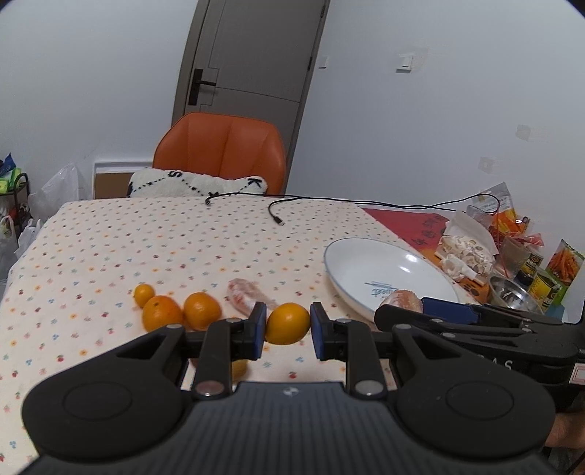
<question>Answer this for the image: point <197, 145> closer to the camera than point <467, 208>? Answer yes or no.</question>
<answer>No</answer>
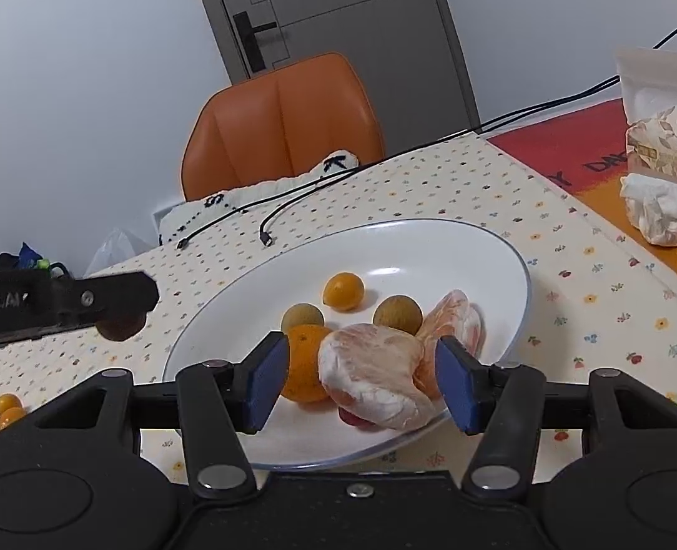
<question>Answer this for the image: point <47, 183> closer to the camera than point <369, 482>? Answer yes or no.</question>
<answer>No</answer>
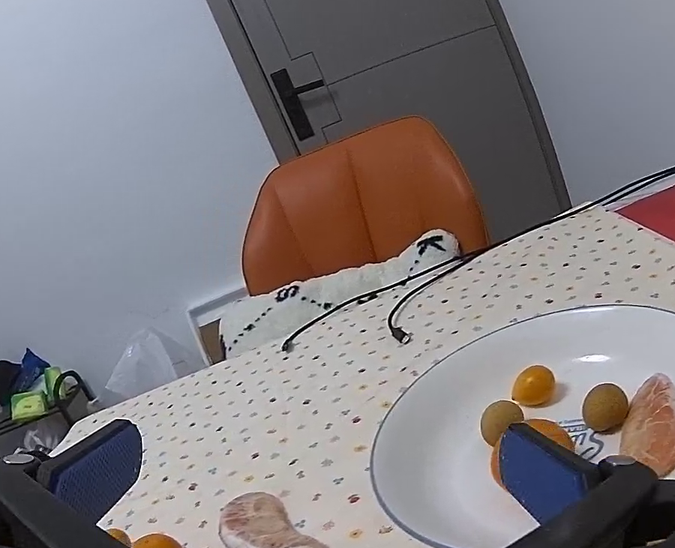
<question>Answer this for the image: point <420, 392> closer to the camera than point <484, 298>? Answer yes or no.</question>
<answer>Yes</answer>
